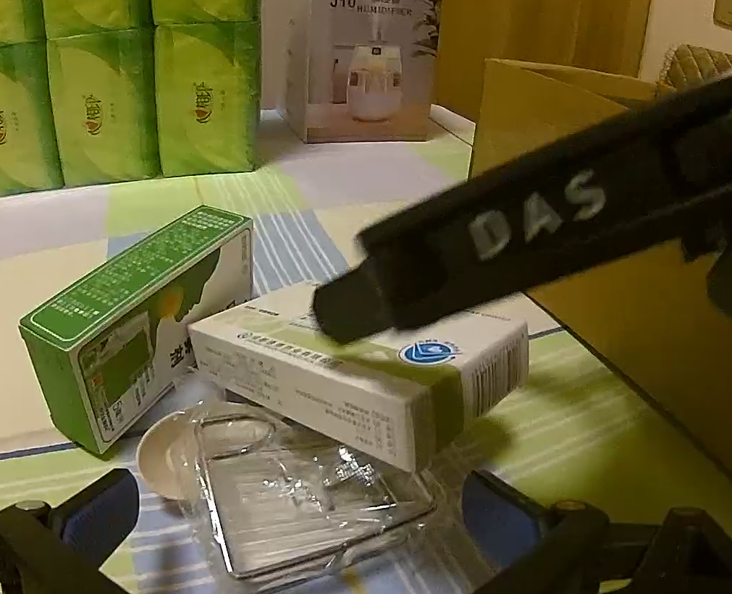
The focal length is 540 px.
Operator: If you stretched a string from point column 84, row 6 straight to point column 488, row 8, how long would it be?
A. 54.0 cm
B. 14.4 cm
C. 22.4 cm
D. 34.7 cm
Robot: A
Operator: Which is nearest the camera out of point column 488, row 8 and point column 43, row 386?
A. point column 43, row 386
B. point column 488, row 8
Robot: A
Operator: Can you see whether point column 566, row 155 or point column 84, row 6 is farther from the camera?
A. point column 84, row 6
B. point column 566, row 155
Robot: A
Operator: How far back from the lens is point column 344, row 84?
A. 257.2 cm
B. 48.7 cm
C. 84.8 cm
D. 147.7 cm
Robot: B
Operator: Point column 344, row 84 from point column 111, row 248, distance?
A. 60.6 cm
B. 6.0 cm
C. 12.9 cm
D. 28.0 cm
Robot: D
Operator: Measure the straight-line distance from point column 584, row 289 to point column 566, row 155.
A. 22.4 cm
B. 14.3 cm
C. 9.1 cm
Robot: A
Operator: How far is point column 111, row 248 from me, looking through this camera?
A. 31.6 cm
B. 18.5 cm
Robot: A
